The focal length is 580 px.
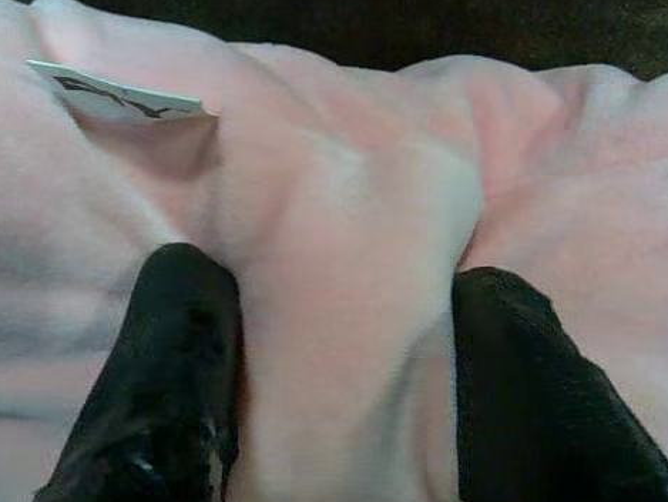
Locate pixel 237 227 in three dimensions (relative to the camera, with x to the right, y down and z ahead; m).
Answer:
(-0.016, -0.004, 0.092)

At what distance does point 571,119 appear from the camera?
4.90 inches

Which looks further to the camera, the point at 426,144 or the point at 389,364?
the point at 426,144

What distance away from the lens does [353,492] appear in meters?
0.077

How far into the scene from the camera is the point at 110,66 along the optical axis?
9.7cm

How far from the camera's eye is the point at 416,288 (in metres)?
0.085

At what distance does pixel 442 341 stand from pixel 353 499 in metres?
0.025

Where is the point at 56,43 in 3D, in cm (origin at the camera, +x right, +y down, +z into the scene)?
(-4.7, -3.5, 9.4)

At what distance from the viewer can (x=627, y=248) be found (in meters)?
0.107

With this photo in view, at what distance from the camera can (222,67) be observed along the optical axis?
103 mm

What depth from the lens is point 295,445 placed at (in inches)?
3.05

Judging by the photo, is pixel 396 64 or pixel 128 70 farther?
pixel 396 64

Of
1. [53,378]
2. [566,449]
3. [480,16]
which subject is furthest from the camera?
[480,16]

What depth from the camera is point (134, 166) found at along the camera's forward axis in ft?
0.311

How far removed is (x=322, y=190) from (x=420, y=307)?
0.024 m

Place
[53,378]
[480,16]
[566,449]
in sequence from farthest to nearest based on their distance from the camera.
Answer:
1. [480,16]
2. [53,378]
3. [566,449]

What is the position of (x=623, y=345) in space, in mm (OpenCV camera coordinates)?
(47, 15, 98)

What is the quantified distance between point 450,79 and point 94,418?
0.323 ft

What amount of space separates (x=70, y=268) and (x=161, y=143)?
0.025 metres

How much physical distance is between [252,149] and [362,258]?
2.7 centimetres

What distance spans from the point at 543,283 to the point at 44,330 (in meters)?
0.084

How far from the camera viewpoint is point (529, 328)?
78mm
